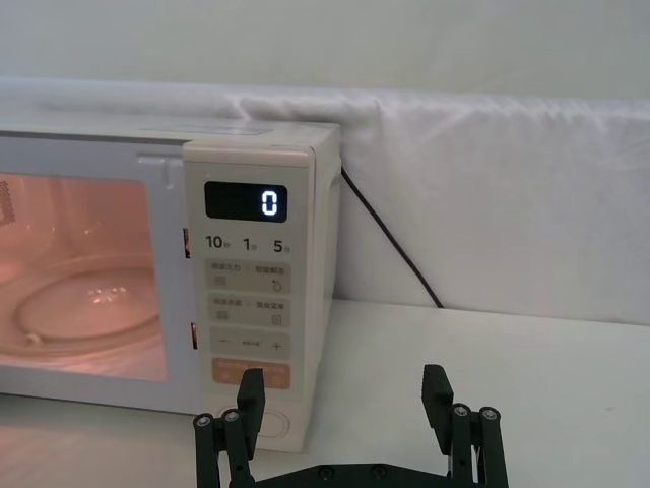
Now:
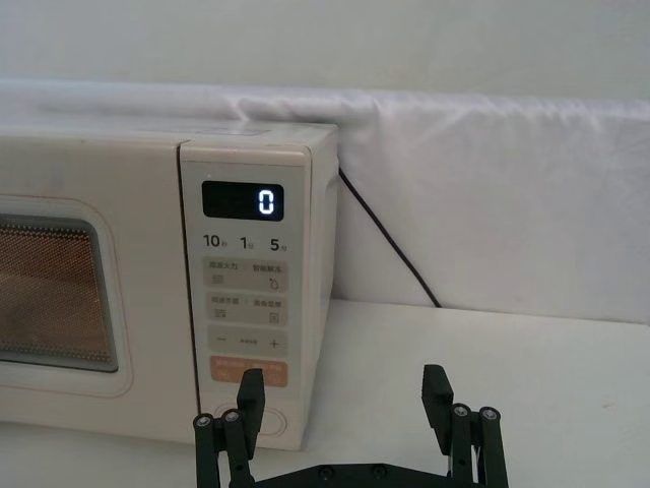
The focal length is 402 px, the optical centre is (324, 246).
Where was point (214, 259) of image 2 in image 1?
[217, 261]
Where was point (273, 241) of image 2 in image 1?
[276, 242]
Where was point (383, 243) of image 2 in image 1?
[385, 243]
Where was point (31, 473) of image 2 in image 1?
[32, 473]
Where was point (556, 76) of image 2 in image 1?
[559, 76]
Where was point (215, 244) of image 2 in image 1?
[218, 245]
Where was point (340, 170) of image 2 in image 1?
[343, 169]
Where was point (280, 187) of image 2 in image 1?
[284, 188]
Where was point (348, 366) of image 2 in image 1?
[350, 367]
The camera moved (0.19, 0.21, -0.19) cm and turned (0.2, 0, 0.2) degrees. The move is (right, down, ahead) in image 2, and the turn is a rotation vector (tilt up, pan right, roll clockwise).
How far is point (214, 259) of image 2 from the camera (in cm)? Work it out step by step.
Match in image 1: (217, 261)
Lens distortion: small
Without the rotation = (217, 261) rotated by (-0.2, 0, -0.2) degrees = (217, 263)
Disparity in y = 263 - 259 = 4 px, too small to triangulate
Estimated depth ≈ 27.4 cm
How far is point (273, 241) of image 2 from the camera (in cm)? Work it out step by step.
Match in image 1: (276, 242)
Lens distortion: small
Without the rotation = (276, 242) rotated by (-0.2, 0, -0.2) degrees = (276, 244)
Disparity in x = 276 - 273 = 3 px, too small to triangulate
Estimated depth ≈ 26.5 cm
